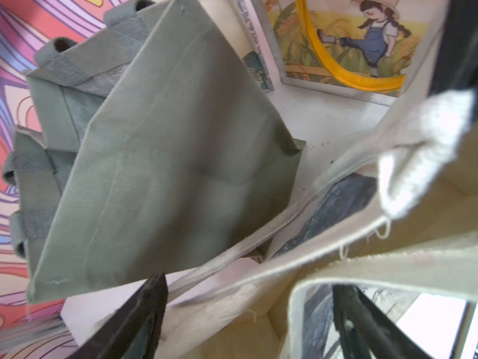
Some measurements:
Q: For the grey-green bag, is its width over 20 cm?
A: yes
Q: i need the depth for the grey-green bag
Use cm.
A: approximately 16.0 cm
